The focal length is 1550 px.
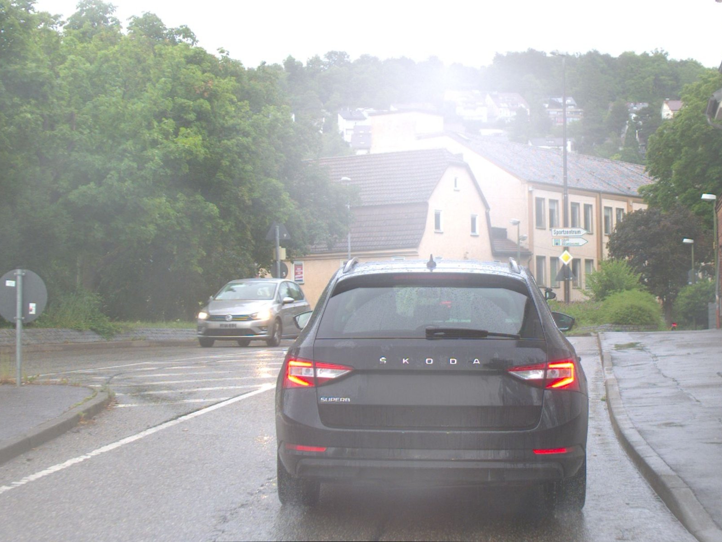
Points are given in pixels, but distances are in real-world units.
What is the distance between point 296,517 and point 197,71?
33.2 metres

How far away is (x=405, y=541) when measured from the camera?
7.86 metres

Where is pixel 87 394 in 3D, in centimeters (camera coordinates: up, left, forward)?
(-124, 277, 1562)

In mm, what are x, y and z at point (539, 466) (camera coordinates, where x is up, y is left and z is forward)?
(-959, -881, 7647)

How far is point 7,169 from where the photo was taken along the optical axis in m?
30.4

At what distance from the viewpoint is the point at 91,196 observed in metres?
32.3

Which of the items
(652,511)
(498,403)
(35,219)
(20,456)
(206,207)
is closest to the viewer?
(498,403)

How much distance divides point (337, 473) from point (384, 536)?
0.49m

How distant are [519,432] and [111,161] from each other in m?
26.7

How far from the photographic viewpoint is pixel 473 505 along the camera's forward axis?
304 inches

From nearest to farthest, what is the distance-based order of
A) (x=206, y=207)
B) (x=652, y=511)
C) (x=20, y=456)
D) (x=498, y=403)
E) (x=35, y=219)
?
(x=498, y=403) < (x=652, y=511) < (x=20, y=456) < (x=35, y=219) < (x=206, y=207)

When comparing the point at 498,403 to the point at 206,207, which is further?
the point at 206,207

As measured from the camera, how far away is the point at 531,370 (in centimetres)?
771

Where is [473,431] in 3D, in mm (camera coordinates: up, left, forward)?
(-788, -559, 7689)

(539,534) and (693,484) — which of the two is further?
(693,484)

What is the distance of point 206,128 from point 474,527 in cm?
3320

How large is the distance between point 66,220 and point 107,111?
4.12 m

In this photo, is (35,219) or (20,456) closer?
(20,456)

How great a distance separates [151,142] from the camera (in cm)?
3377

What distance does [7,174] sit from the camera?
30.3 m

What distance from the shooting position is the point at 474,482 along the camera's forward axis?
7.74 meters

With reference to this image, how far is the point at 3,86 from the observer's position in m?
29.2

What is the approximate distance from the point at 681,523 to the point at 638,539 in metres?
0.47
